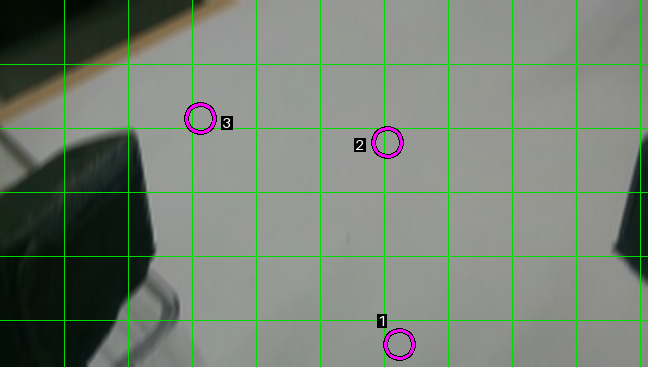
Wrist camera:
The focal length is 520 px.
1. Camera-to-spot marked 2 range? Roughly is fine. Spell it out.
Twenty-seven centimetres
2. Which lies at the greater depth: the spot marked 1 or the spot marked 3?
The spot marked 3
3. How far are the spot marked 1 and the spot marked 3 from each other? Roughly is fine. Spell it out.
Twenty-one centimetres
